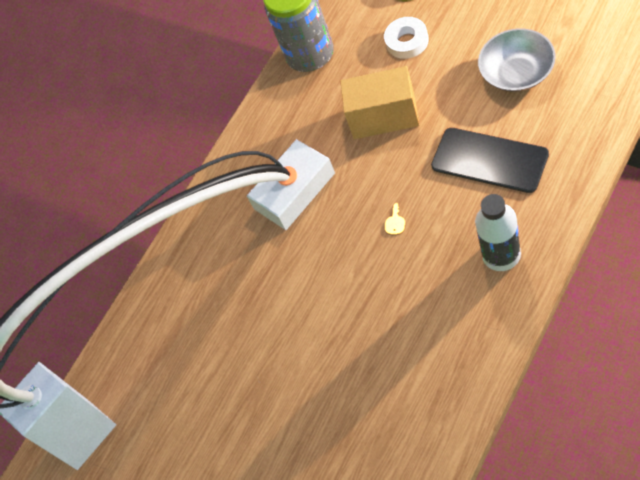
**Question:** What is the depth value of point (382, 305)? (Unit: feet)
**Answer:** 4.5

**Question:** Need depth of the phone at pixel (490, 159) from the camera. (Unit: feet)
**Answer:** 4.7

**Question:** Point (201, 154) or the key at pixel (395, 223): which one is nearer the camera?
**Answer:** key at pixel (395, 223)

**Question:** Depth of point (111, 118) from the viewer? (Unit: feet)
**Answer:** 9.4

**Question:** From where the camera stands, is the bowl at pixel (516, 59) or point (447, 450) closer?
**Answer:** point (447, 450)

**Question:** From the key at pixel (395, 223), how far is the bowl at pixel (516, 59)? (Unit: feet)
**Answer:** 1.0

**Question:** How far is point (459, 129) from where the picture was taken? (Unit: feet)
**Answer:** 4.8

**Question:** Tell me how far into the scene point (165, 122) sits, measured from the camera. (Unit: feet)
**Answer:** 9.3

